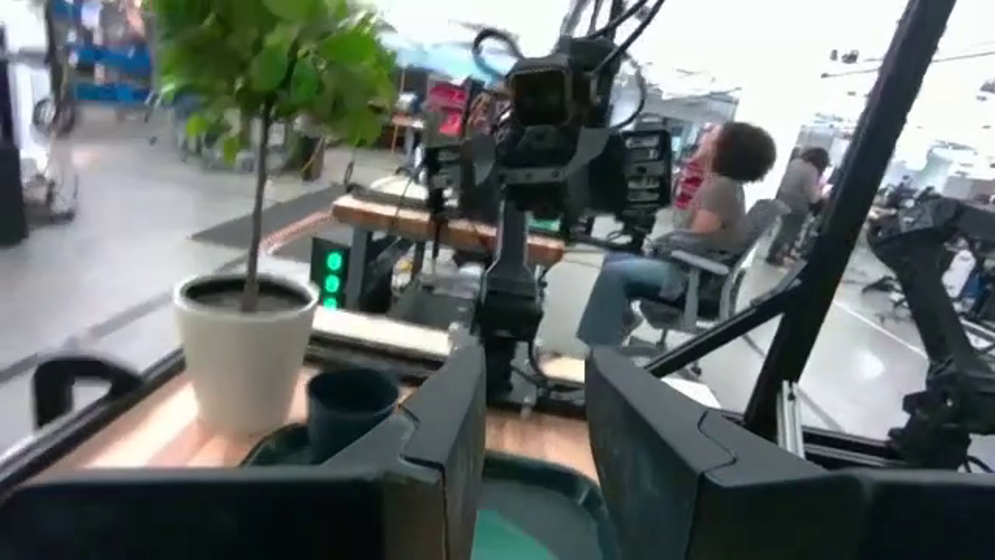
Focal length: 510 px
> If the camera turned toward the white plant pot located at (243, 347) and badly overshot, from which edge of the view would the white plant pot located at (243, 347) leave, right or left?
Right.
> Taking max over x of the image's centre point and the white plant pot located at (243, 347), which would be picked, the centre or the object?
The centre.
